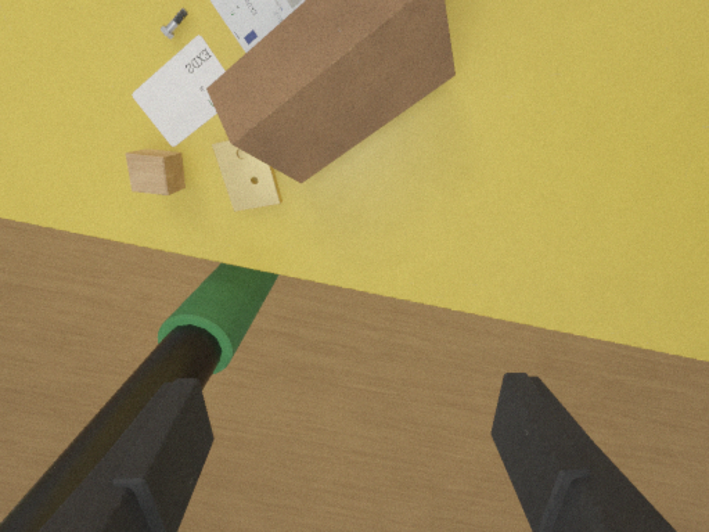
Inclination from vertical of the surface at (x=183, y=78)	90 degrees
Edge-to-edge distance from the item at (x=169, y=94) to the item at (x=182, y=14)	1.0 centimeters
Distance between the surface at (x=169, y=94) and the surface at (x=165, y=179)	7.6 centimeters
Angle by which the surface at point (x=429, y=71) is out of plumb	33 degrees
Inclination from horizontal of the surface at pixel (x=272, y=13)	0 degrees
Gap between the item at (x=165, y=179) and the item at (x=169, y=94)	0.5 centimeters
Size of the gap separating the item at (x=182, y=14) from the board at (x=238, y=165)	8.5 centimeters
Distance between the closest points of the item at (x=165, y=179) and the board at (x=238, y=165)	3.5 centimeters
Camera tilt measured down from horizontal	65 degrees
